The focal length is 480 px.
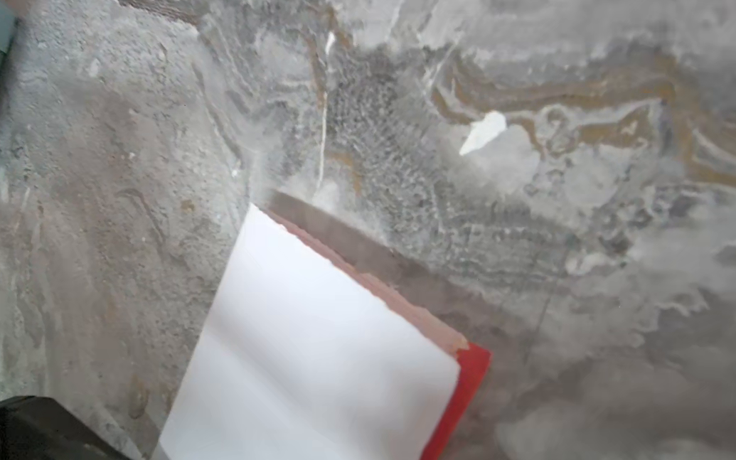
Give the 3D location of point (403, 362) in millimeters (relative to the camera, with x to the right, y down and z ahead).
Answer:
(8, 32, 125)

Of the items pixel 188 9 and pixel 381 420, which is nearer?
pixel 381 420

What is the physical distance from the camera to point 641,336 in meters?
0.108

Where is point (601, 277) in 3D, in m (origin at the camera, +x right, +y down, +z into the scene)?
(0.049, 0.010, 0.113)

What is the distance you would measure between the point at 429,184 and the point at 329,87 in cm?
5.0

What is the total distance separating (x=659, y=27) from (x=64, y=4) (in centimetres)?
31.9

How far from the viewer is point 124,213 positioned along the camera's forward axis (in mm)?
207

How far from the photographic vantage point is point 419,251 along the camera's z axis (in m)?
0.134

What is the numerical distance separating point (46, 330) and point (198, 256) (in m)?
0.120

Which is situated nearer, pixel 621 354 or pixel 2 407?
pixel 621 354

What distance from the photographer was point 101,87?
23.8 centimetres

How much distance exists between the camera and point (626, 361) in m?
0.108

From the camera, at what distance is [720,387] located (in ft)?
0.332

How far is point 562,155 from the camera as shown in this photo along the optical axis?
0.399 feet

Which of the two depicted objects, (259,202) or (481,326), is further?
(259,202)

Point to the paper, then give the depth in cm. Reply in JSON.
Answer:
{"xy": [317, 368], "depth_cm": 13.8}

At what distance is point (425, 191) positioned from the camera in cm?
13.6

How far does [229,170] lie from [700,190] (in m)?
0.138
